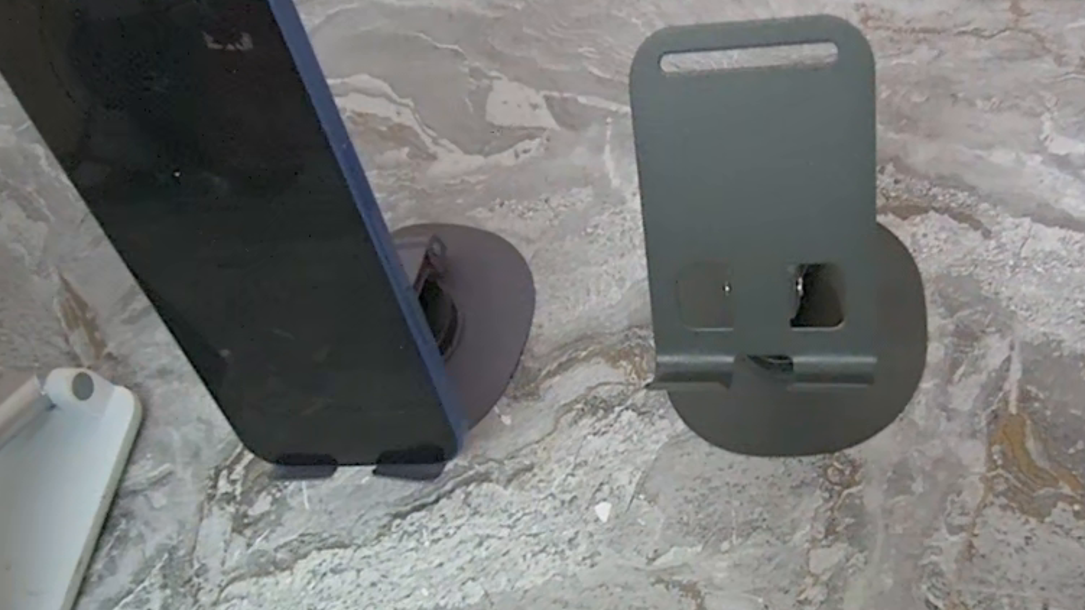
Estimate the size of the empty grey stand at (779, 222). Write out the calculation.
Actual size ≈ 11.8 cm
Edge pixels: (762, 21), (800, 456)
Apparent size = √((800 − 762)² + (456 − 21)²) = 437 px
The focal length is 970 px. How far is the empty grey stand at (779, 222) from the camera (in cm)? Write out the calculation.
Distance = focal length × actual size / apparent size = 970 × 11.8 / 437 = 26.2 cm
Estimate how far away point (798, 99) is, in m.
0.22
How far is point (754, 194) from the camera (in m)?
0.23
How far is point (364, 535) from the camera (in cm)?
30.5
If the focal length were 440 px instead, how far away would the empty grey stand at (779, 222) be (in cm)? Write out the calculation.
Distance = focal length × actual size / apparent size = 440 × 11.8 / 437 = 11.9 cm
